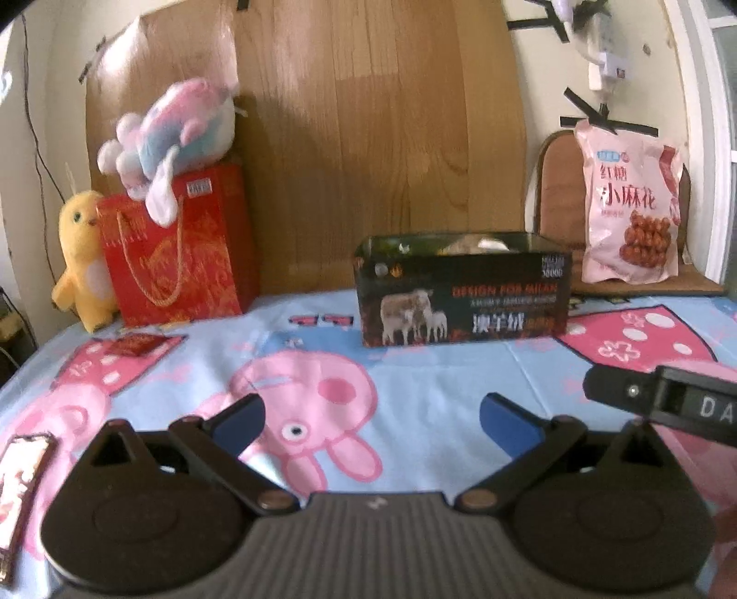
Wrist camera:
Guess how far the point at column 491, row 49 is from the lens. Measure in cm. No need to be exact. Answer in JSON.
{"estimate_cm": 36}
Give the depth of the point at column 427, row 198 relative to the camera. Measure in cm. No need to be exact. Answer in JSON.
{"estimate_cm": 47}
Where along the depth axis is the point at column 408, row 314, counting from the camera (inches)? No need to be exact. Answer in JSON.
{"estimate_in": 12}
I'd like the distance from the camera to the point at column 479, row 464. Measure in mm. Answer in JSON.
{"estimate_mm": 179}
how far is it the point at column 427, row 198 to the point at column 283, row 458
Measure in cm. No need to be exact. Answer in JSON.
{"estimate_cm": 40}
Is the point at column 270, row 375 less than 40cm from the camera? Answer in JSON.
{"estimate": true}
